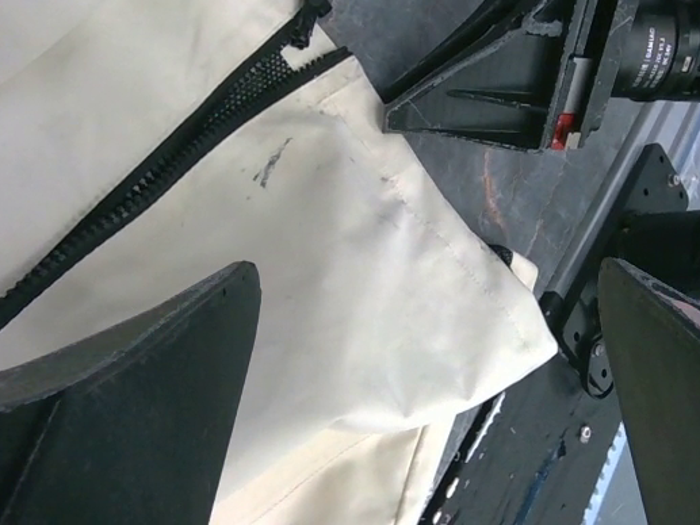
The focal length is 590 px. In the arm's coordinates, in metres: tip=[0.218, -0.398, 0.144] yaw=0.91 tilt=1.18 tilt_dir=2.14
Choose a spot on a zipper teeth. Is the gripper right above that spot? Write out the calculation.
Zipper teeth: pixel (255, 92)
Going straight down, the gripper lands at: (294, 285)
Offset right in the image ≈ 0.002 m
Offset up in the image ≈ 0.086 m
Image right, in the arm's axes = (cos(yaw), sin(yaw)) = (cos(0.91), sin(0.91)) = (0.614, 0.790)
Image up, in the arm's axes = (-sin(yaw), cos(yaw)) = (-0.790, 0.614)
Move = offset right * image right + offset up * image up = 0.002 * (0.614, 0.790) + 0.086 * (-0.790, 0.614) = (-0.067, 0.054) m
New position = tip + move = (0.218, -0.398) + (-0.067, 0.054) = (0.151, -0.344) m
Distance to move = sqrt((-0.067)^2 + 0.054^2) = 0.086 m
Lined up (within 0.02 m)? 0.086 >= 0.02, so no
